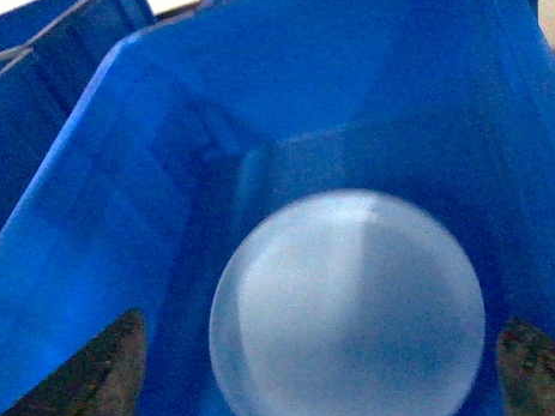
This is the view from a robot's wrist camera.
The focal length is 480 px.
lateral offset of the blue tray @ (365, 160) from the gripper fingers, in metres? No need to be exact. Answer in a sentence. The lateral shift required before the jaws line up with the blue tray @ (365, 160) is 0.07 metres right.
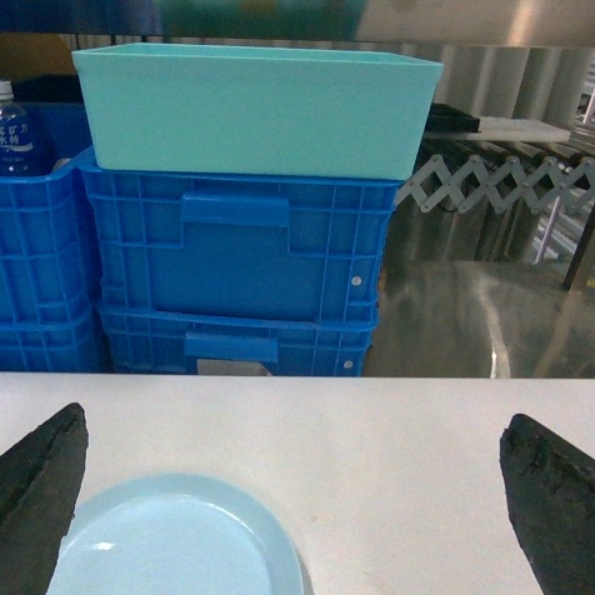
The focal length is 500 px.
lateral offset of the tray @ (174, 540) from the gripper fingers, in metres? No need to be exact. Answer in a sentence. The lateral shift required before the jaws line up with the tray @ (174, 540) is 0.06 metres left.
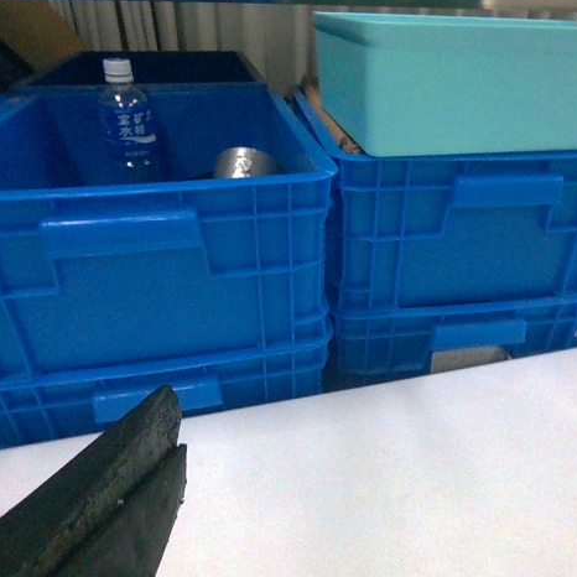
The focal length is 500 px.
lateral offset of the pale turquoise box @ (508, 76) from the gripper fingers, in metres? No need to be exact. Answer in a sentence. The lateral shift required before the jaws line up with the pale turquoise box @ (508, 76) is 0.12 metres right.
